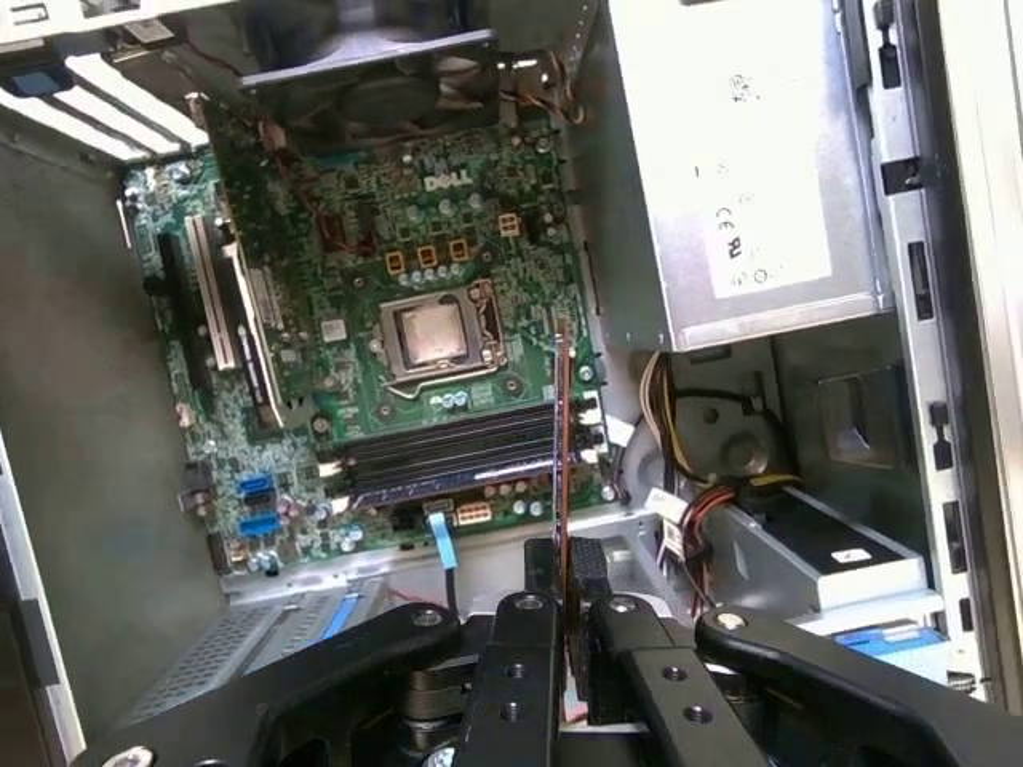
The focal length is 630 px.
processor socket position in the image	<433, 333>
grey power supply position in the image	<745, 178>
